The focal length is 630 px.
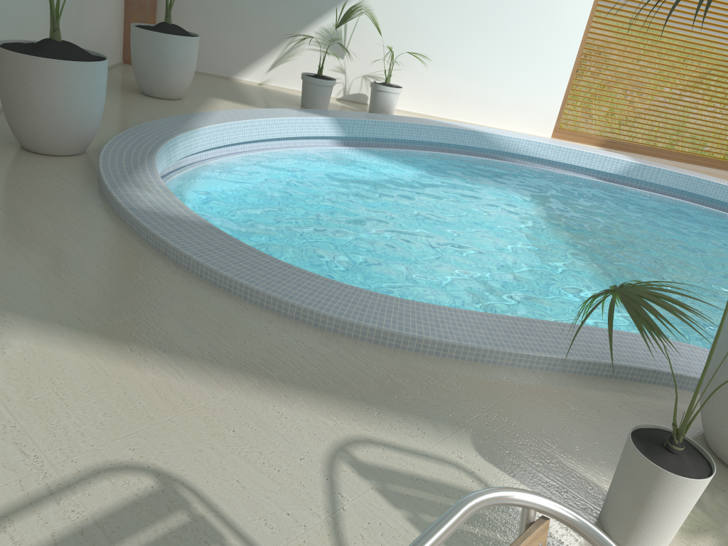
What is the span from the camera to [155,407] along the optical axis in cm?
210

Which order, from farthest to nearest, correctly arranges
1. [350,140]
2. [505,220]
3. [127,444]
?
[350,140]
[505,220]
[127,444]

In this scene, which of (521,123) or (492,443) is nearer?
(492,443)

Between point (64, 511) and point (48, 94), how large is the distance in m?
3.06

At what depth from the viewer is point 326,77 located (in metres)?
7.40

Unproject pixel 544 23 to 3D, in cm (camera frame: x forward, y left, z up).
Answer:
(813, -232, 321)

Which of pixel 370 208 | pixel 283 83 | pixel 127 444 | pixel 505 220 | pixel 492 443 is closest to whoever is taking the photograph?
pixel 127 444

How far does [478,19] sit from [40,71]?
582 cm

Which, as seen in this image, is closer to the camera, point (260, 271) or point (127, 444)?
point (127, 444)

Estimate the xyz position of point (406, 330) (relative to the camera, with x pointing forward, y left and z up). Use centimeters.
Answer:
(276, -18, -25)

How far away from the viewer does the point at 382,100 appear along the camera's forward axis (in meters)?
7.83

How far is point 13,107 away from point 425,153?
4752mm

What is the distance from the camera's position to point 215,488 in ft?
6.01

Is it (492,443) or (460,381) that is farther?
(460,381)

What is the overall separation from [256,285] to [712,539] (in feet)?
6.52

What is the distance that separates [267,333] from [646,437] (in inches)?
58.7

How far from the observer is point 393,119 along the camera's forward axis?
7426mm

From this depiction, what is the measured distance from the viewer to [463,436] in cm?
228

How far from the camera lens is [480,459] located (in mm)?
2180

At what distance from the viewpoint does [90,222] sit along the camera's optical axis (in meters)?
3.34

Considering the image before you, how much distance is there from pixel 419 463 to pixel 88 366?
121 cm

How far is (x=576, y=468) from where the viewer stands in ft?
7.35

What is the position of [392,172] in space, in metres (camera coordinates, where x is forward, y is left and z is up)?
(6.52, -0.29, 1.04)
